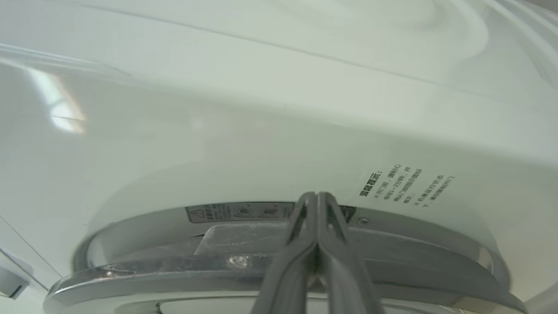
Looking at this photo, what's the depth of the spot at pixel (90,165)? 14.1 centimetres
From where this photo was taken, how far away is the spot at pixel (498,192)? 12.6 centimetres
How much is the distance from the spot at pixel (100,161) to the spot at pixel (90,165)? 0.7 centimetres
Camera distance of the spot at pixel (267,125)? 11.9 centimetres
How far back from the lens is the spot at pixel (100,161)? 13.9 centimetres
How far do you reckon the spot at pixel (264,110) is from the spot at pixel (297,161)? 2.6 centimetres
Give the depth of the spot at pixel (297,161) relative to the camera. 12.6 centimetres
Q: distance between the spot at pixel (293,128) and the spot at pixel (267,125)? 1.0 centimetres
